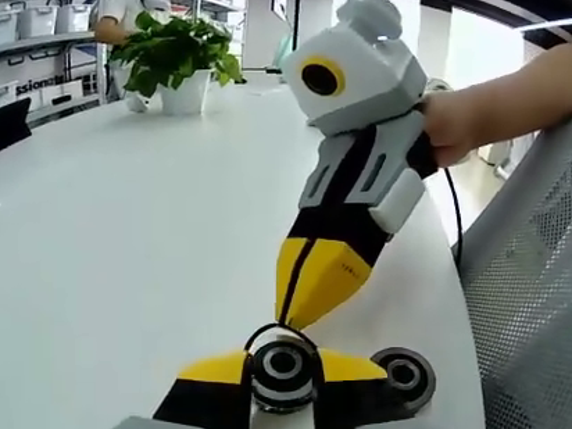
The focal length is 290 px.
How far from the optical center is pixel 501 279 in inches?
7.64

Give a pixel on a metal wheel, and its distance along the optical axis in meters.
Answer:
(281, 378), 0.128 meters

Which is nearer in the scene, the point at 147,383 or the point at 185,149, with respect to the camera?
the point at 147,383

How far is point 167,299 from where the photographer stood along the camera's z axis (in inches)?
7.50

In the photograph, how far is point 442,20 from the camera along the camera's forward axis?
4039mm

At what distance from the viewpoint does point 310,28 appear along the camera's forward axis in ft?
15.549

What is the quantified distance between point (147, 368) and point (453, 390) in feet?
0.601

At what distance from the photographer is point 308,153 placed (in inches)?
19.39

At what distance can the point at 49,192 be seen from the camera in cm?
31.7

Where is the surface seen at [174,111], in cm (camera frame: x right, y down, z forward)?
(-31.5, -28.9, 75.0)

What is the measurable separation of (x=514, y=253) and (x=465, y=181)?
3.213 meters

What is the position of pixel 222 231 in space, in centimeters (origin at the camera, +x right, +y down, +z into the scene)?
(-5.9, 1.6, 27.1)

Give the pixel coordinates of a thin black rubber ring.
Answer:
[260, 339]

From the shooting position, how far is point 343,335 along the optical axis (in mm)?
176

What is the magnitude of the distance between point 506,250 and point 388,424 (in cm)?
22.4

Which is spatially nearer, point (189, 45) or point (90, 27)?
point (189, 45)

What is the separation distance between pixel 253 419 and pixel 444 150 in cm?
22.2

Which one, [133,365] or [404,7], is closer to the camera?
[133,365]

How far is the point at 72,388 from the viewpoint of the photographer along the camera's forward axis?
0.115 meters
